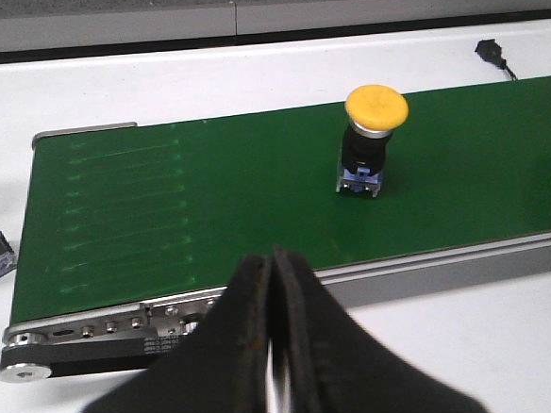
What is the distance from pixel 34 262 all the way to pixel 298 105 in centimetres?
29.4

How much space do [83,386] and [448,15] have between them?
55.3 cm

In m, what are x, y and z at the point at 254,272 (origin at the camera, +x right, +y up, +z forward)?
(-0.005, -0.015, 0.106)

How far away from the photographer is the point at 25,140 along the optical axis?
436mm

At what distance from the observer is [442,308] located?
1.188 feet

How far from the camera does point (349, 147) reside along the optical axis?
29.8cm

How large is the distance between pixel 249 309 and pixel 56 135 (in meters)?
0.320

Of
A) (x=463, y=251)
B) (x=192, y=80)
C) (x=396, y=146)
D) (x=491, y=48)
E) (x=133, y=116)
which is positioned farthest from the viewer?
(x=491, y=48)

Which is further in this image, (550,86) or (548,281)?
(550,86)

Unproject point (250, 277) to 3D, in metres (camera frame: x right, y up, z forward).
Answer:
(-0.005, -0.016, 0.103)

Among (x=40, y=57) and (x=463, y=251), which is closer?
(x=463, y=251)

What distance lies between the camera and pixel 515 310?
364mm

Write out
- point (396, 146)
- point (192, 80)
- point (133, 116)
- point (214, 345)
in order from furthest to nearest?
point (192, 80) → point (133, 116) → point (396, 146) → point (214, 345)

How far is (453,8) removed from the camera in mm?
558

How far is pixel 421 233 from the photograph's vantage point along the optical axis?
31.7 centimetres

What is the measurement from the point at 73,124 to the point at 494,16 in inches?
20.39

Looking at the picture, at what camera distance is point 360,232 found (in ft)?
1.035

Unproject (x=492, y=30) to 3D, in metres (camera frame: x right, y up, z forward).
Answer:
(0.267, 0.217, 0.568)

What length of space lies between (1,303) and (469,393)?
1.119ft

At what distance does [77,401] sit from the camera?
1.035 ft

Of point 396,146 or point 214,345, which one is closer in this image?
point 214,345

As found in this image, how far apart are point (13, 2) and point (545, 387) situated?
0.562 meters

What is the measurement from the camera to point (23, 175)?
1.357ft
